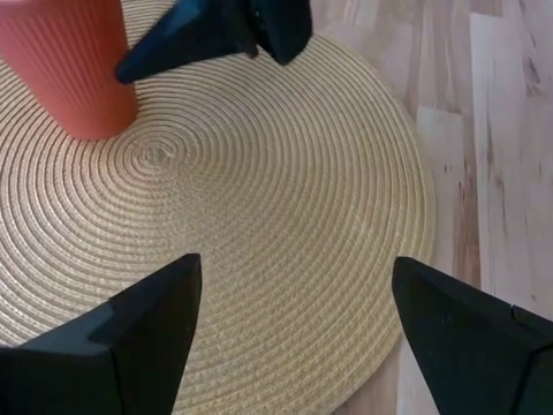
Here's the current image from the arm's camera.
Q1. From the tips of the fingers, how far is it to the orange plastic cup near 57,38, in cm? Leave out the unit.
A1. 17.6

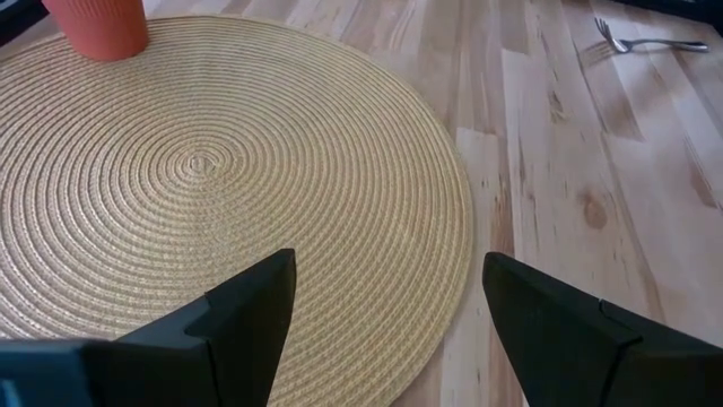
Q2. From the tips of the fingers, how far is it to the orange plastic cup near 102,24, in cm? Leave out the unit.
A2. 30.3

